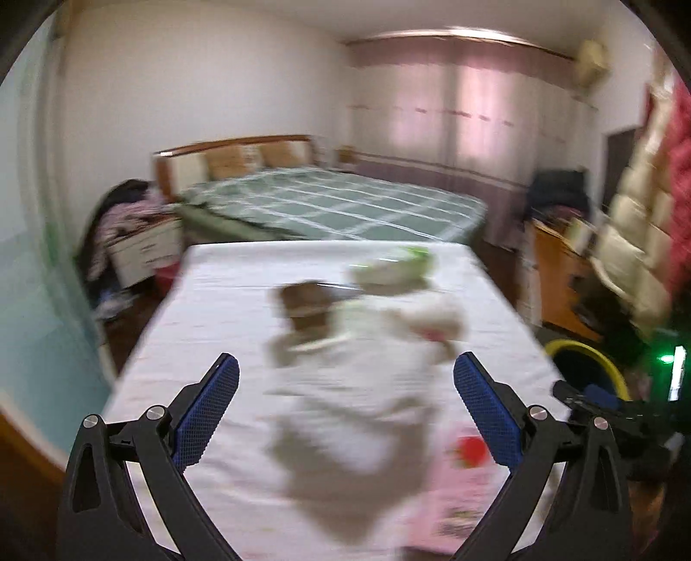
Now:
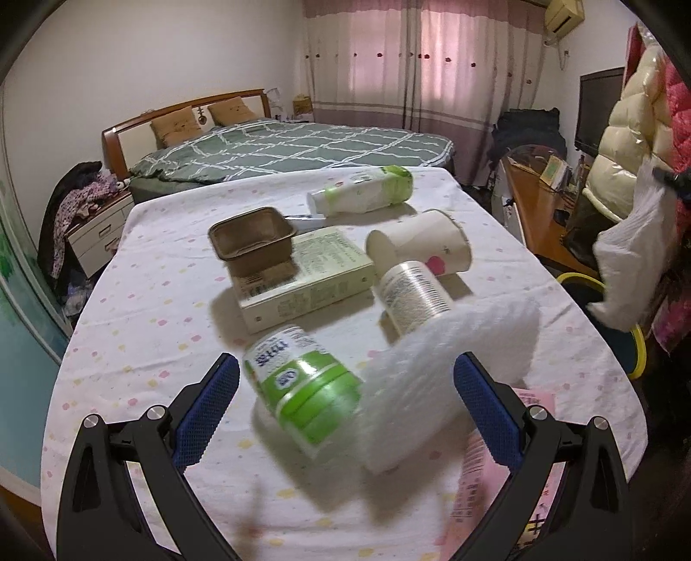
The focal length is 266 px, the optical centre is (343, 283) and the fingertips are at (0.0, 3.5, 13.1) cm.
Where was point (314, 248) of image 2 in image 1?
[347, 315]
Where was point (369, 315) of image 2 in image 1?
[380, 365]
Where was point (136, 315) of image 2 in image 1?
[203, 342]
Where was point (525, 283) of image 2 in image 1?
[510, 351]
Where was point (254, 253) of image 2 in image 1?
[302, 317]
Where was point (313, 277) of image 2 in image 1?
[343, 337]
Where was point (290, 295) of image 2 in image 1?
[325, 347]
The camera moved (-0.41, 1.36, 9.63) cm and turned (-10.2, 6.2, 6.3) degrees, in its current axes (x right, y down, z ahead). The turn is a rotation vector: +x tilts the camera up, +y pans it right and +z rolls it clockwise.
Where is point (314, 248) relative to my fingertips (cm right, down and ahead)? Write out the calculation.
In image 1: (347, 315)
Lens distortion: small
Without the rotation = (347, 315) rotated by (10.2, -6.2, -6.3) degrees = (319, 269)
Shift in y = 269 - 248 = 21 px
Pixels from centre = 269 - 283 = -14 px
Depth = (focal length * move down - pixels from centre * move ahead) / shift = (266 * 1.36 - (-14) * 9.63) / 21 = (361.76 - (-134.82)) / 21 = 496.58 / 21 = 23.6 cm
Right of the camera = (x - centre x) * depth / focal length = (314 - 343) * 23.6 / 266 = -2.6 cm
Down from the camera = (y - centre y) * depth / focal length = (248 - 283) * 23.6 / 266 = -3.1 cm
Offset = (right, down, depth) - fingertips = (-2.6, -3.1, 23.6) - (0.0, 3.5, 13.1) = (-2.6, -6.6, 10.5) cm
Between the fingers? no
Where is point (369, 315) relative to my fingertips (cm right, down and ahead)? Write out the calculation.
In image 1: (380, 365)
Lens distortion: too large to triangulate
Depth by eye ~ 22.3 cm
Right of the camera = (x - centre x) * depth / focal length = (369 - 343) * 22.3 / 266 = 2.2 cm
Down from the camera = (y - centre y) * depth / focal length = (315 - 283) * 22.3 / 266 = 2.7 cm
Offset = (right, down, depth) - fingertips = (2.2, 2.7, 22.3) - (0.0, 3.5, 13.1) = (2.2, -0.8, 9.2) cm
Between the fingers? no
